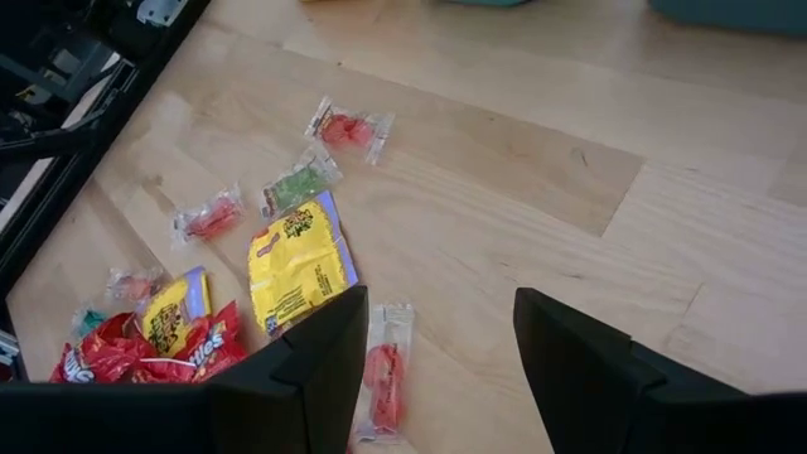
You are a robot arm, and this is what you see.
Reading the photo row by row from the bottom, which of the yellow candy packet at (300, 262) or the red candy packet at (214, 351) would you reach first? the red candy packet
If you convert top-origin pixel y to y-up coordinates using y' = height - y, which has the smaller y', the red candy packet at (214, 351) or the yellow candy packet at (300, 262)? the red candy packet
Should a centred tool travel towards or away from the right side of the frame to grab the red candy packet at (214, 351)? away from
